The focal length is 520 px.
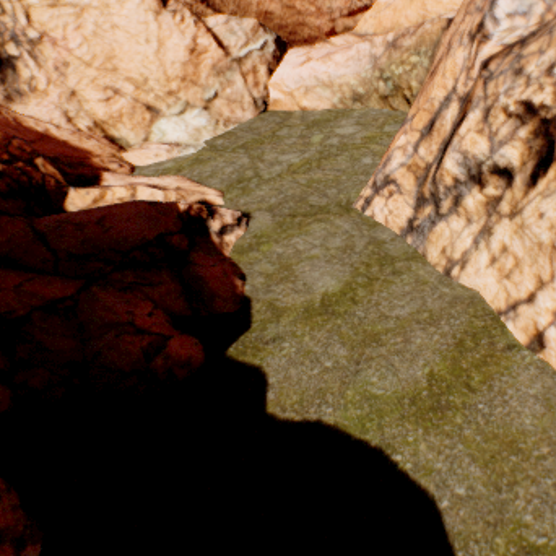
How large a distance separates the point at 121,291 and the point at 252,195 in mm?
5371

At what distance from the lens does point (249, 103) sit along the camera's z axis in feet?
68.7

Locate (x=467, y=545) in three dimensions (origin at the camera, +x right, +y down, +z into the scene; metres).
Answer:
(2.39, 3.30, 6.63)

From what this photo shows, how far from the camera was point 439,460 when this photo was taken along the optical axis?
753cm

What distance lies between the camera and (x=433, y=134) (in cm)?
1122

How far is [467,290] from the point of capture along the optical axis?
10.3 metres

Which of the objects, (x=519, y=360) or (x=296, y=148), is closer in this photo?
(x=519, y=360)

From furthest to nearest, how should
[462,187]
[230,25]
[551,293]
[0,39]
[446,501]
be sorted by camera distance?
[230,25] → [0,39] → [462,187] → [551,293] → [446,501]

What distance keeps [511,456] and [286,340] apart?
435 cm

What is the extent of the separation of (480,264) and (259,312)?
453 cm

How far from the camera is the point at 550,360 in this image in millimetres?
8419

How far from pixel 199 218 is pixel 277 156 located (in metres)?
5.23

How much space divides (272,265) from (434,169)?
14.0ft

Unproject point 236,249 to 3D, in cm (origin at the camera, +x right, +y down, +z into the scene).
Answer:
(-92, -73, 1292)

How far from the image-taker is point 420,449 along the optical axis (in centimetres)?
773

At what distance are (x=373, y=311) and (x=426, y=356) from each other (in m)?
1.58

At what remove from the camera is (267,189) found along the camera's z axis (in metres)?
15.4

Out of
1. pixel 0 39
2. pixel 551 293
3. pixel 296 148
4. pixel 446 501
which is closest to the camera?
pixel 446 501

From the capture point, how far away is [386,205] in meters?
12.7

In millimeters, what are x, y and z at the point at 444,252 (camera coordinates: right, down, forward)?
(3607, -539, 10810)

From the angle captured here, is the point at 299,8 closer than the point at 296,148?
No

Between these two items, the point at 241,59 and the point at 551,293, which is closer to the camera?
the point at 551,293

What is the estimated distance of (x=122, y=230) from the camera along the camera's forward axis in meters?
12.1
